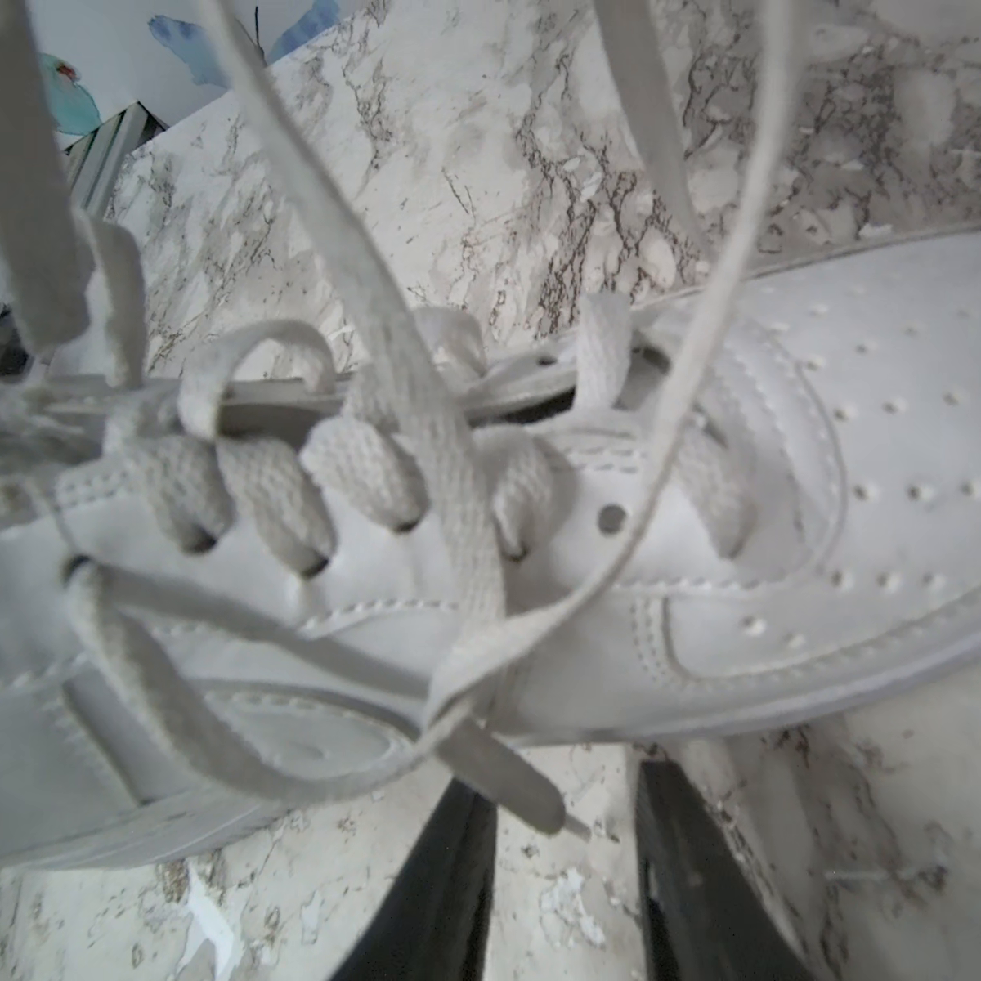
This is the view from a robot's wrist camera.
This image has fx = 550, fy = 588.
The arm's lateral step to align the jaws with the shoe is 4 centimetres to the left.
